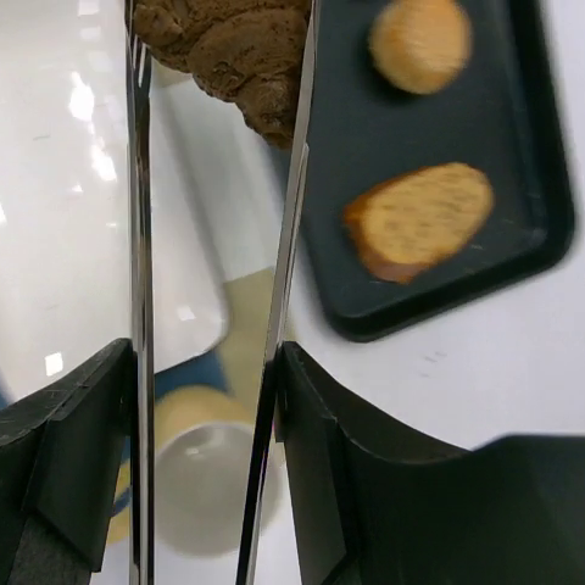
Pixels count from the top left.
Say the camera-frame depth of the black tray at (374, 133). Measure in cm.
It's roughly 36.5cm from the lens.
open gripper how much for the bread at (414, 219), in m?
It measures about 0.072m.
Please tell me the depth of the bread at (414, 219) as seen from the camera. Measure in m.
Approximately 0.355m.
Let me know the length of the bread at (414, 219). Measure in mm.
I'd say 116mm.
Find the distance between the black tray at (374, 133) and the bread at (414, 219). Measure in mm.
My estimate is 73mm.
